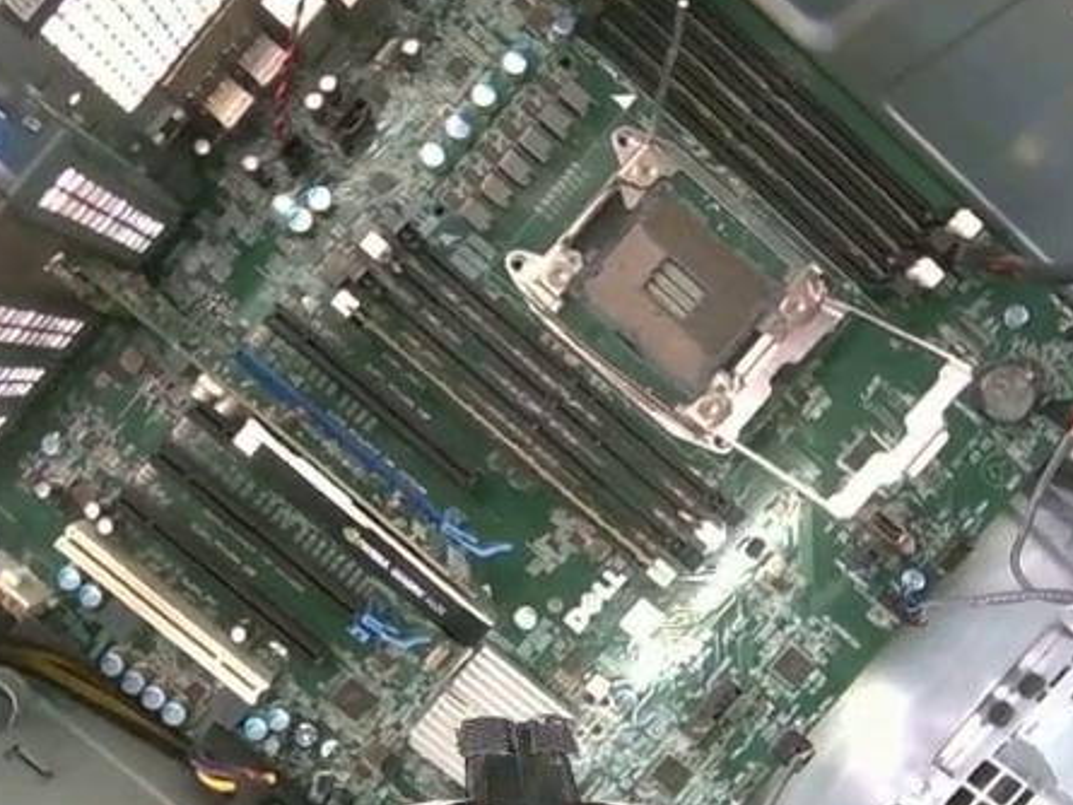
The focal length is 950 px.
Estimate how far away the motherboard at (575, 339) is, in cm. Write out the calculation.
Real span: about 30.5 cm
Opposite edges: (241, 740), (806, 63)
Span in the image = sqrt((806 - 241)^2 + (740 - 63)^2) = 882 px
Distance = focal length * real span / span in the image = 950 * 30.5 / 882 = 32.9 cm
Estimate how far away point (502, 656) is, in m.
0.331
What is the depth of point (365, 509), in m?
0.261
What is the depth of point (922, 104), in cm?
30.8
